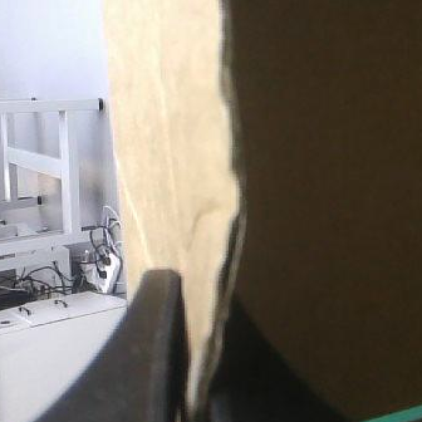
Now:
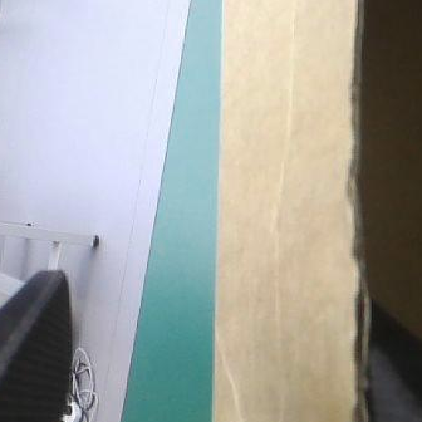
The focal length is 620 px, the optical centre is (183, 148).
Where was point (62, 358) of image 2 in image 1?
on the gripper
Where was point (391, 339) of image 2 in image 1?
on the gripper
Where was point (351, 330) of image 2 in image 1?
on the gripper
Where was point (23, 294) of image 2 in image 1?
on the gripper
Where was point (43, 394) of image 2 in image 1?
on the gripper
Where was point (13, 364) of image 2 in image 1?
on the gripper
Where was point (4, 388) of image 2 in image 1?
on the gripper
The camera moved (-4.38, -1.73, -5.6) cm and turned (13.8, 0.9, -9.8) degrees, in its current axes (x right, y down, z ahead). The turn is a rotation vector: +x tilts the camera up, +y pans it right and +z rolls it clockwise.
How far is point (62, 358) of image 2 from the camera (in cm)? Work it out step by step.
Same point in image 1: it moves with the camera, so can't triangulate
Estimated depth ≈ 11.1 cm
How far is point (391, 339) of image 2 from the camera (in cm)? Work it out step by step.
Same point in image 1: it moves with the camera, so can't triangulate
Estimated depth ≈ 8.8 cm
